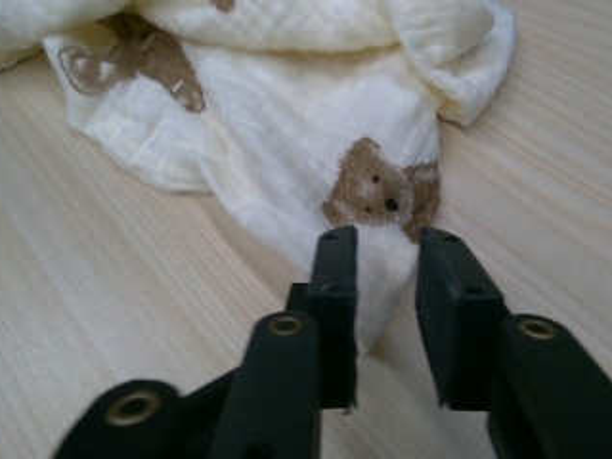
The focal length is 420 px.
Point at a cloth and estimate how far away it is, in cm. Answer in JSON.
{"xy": [266, 102], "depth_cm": 16.4}
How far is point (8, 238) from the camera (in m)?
0.153
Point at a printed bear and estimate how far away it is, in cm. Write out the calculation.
Position in the image: (383, 194)
Endpoints: (338, 177), (433, 212)
Size in pixels = √((433 - 338)² + (212 - 177)²) = 101 px
True size ≈ 3.4 cm
Depth = focal length × true size / size in pixels = 420 × 3.4 / 101 = 14.1 cm
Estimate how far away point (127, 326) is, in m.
0.136
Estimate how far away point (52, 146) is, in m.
0.173
